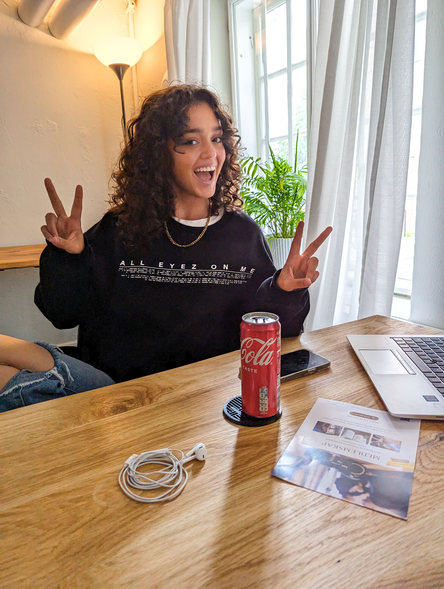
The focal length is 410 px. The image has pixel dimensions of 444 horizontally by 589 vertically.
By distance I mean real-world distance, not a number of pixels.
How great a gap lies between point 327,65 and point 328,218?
0.62 m

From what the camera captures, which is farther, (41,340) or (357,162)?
(41,340)

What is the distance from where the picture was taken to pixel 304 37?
7.34ft

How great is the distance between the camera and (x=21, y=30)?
8.73 feet

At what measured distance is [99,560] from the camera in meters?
0.43

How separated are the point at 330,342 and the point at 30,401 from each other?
69cm

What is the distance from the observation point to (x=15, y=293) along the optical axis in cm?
289

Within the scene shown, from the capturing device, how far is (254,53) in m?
2.70

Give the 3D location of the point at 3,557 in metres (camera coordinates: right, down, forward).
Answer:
(-0.24, 0.29, 0.44)

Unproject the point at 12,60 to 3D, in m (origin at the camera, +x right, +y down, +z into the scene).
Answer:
(-1.37, -1.54, 2.67)

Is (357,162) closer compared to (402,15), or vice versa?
(402,15)

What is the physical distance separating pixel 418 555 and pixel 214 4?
10.2ft

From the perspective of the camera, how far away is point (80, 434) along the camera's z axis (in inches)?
26.1

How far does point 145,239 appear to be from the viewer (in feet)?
4.45

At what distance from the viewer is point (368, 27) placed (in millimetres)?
1529

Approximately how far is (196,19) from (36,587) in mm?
2674

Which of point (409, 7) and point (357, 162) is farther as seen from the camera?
point (357, 162)

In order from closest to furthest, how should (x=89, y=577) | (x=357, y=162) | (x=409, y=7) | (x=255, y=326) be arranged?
(x=89, y=577) → (x=255, y=326) → (x=409, y=7) → (x=357, y=162)

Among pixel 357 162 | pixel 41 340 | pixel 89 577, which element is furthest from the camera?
pixel 41 340

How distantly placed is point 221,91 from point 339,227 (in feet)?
5.07

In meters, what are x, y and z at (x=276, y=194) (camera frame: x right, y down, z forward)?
(0.27, -0.50, 2.05)

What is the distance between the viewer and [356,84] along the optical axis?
5.23 feet

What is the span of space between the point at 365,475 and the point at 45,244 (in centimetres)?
283
